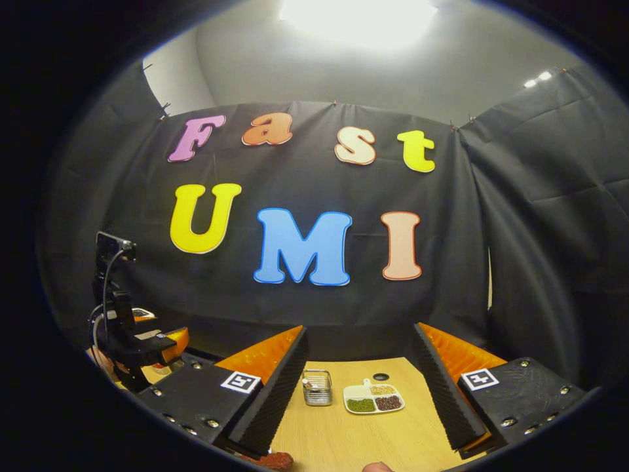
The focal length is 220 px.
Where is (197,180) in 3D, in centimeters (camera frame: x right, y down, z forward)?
(-51.6, -26.3, 77.3)

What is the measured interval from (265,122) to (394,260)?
0.905 meters

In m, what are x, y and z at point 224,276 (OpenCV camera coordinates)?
(-0.336, 0.161, 0.707)

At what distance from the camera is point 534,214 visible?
432 mm

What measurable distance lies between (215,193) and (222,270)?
1.102 feet

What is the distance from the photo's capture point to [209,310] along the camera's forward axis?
68.6 cm

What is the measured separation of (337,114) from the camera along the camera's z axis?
86.3cm

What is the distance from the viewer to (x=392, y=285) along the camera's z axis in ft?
2.264

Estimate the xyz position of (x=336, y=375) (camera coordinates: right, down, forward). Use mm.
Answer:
(43, 516, 545)

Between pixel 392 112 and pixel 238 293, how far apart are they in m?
1.195

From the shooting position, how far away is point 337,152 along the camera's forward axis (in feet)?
2.616

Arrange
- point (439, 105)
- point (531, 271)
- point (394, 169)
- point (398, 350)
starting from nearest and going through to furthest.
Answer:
point (531, 271), point (398, 350), point (394, 169), point (439, 105)

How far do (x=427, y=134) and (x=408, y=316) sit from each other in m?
0.985

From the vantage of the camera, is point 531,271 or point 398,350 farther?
point 398,350

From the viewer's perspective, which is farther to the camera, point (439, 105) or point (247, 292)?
point (439, 105)

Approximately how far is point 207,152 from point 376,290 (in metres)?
0.976

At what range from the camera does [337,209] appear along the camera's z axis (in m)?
0.742

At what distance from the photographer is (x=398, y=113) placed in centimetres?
87.8

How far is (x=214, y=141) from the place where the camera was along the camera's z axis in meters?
0.818

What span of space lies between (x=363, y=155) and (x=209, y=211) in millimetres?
665

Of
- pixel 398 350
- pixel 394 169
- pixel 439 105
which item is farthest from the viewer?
pixel 439 105

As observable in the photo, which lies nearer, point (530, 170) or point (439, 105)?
point (530, 170)

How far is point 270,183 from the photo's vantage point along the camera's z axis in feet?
2.503
